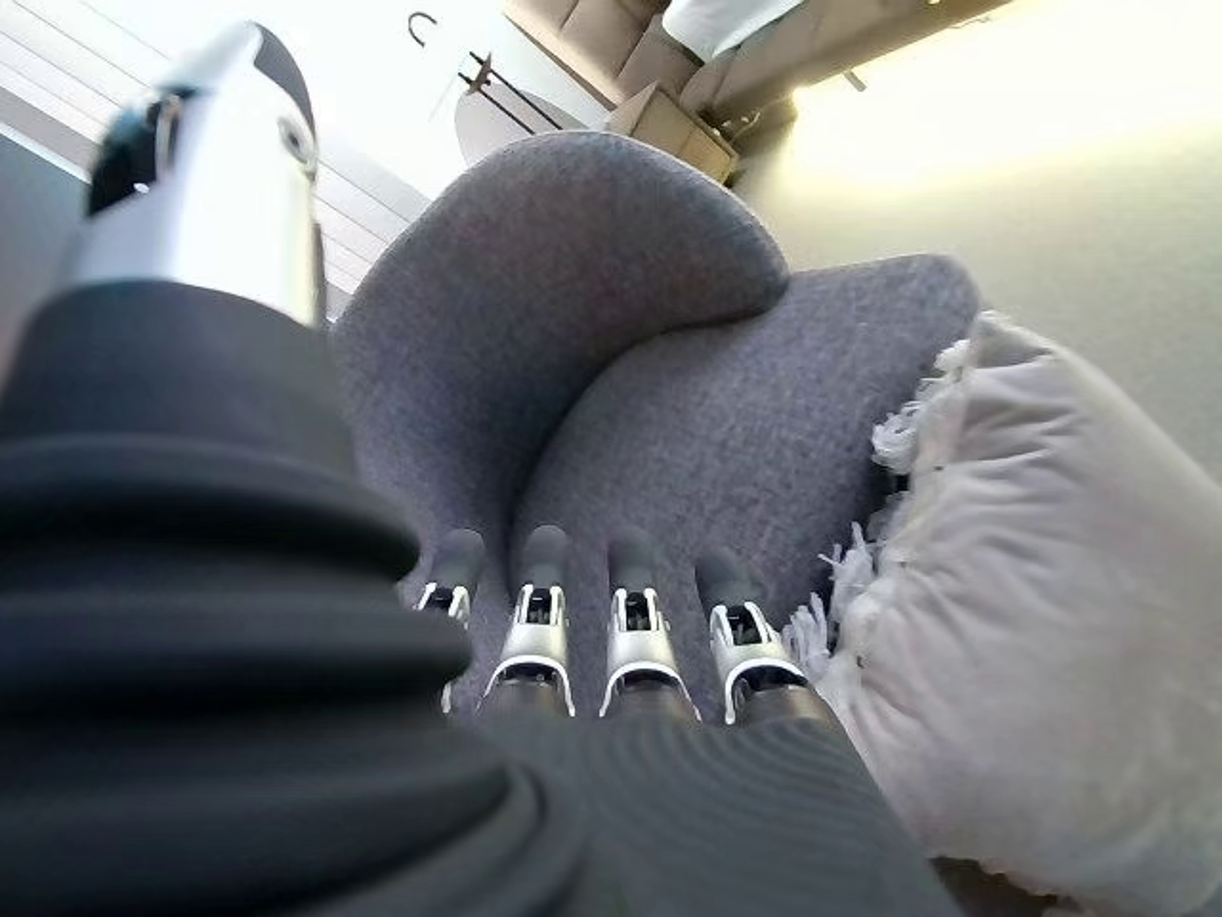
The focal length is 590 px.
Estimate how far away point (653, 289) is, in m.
0.81
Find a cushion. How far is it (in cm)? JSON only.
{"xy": [1039, 610], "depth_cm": 39.8}
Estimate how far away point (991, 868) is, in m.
0.42
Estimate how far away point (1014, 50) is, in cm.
117.5
